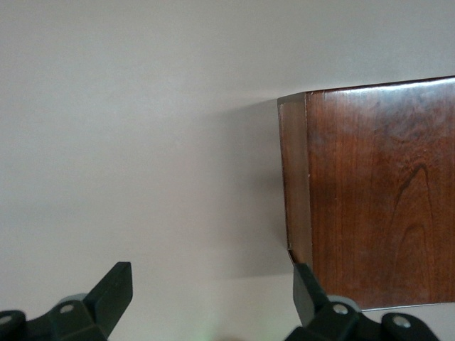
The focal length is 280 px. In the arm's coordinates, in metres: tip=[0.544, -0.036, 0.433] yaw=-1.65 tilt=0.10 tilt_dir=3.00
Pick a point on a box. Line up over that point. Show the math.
Box: pixel (377, 192)
Where the gripper would land: (226, 165)
Offset right in the image ≈ 0.218 m
Offset up in the image ≈ -0.011 m
Image right, in the arm's axes = (cos(yaw), sin(yaw)) = (cos(-1.65), sin(-1.65)) = (-0.079, -0.997)
Image up, in the arm's axes = (-sin(yaw), cos(yaw)) = (0.997, -0.079)
Move = offset right * image right + offset up * image up = 0.218 * (-0.079, -0.997) + (-0.011) * (0.997, -0.079) = (-0.028, -0.216) m
New position = tip + move = (0.544, -0.036) + (-0.028, -0.216) = (0.516, -0.252) m
Length of the move = sqrt((-0.028)^2 + (-0.216)^2) = 0.218 m
Lined up already (within 0.02 m)? 0.218 >= 0.02, so no
